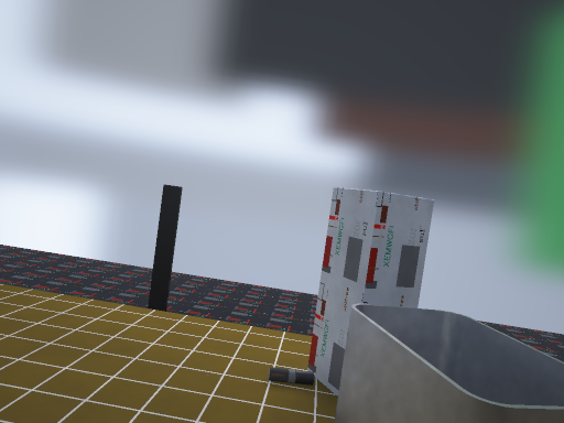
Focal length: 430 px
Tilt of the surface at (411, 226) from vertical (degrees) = 0
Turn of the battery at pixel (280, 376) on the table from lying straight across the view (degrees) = 4
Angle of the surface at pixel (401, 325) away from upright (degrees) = 0
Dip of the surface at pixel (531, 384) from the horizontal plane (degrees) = 90
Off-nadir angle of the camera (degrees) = 88
